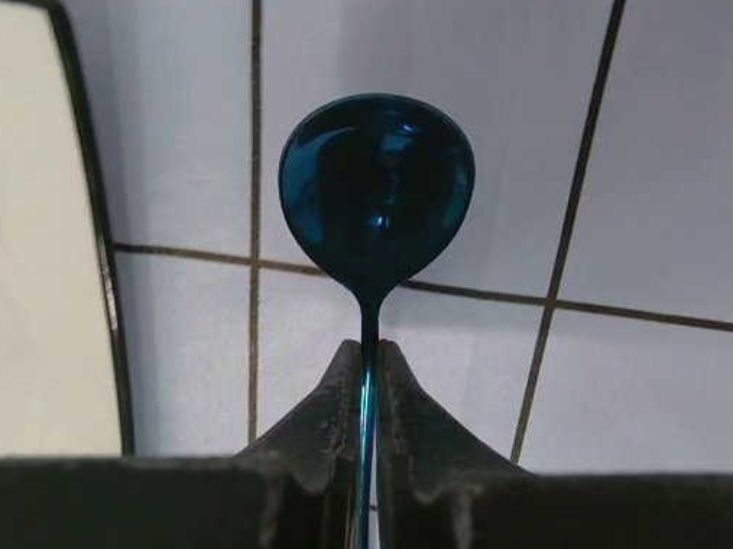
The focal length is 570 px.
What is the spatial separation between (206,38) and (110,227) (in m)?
0.05

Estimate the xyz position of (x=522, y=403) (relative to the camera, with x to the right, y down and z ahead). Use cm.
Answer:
(4.6, 3.8, 16.5)

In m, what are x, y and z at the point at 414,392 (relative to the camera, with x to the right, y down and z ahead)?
(0.009, 0.022, 0.104)

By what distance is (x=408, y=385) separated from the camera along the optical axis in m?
0.11

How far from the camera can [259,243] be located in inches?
6.22

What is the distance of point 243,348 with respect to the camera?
171 mm

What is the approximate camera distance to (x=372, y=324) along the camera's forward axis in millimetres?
136

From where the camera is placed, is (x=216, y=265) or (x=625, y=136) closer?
(x=625, y=136)

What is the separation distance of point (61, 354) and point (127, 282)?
3.1cm

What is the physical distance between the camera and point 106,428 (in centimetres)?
17.5

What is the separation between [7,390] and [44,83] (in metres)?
0.10

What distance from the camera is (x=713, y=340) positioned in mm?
150

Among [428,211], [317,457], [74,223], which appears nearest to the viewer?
[317,457]

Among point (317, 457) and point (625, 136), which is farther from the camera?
point (625, 136)

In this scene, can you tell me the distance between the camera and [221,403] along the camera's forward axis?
7.07 inches

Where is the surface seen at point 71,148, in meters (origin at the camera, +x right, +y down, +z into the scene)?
(-0.071, -0.030, 0.137)

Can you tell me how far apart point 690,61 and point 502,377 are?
0.09 metres

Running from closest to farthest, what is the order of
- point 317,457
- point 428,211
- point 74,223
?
point 317,457 → point 428,211 → point 74,223

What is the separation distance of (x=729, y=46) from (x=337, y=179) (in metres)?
0.09

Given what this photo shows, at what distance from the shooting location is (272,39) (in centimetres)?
13.8

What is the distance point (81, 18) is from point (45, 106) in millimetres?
26

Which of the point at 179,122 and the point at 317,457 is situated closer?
the point at 317,457

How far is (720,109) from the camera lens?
130 mm
